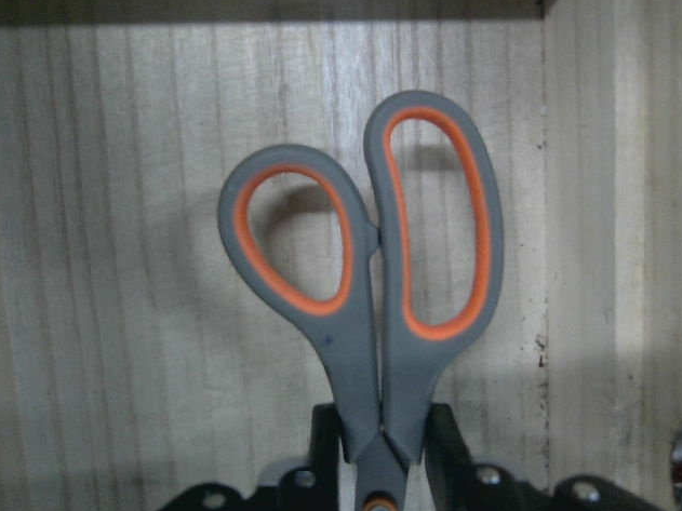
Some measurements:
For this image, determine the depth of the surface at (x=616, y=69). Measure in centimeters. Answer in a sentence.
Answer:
I'd say 13.9 centimeters.
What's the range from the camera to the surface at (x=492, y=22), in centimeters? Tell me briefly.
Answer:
Depth: 16.5 centimeters.
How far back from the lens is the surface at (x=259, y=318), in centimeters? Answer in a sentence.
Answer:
I'd say 16.9 centimeters.
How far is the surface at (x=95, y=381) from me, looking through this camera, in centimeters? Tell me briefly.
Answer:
16.6 centimeters.
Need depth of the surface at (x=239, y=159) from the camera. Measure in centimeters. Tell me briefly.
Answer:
16.3 centimeters or so.
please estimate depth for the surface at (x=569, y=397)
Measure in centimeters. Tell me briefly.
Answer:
Depth: 16.9 centimeters.
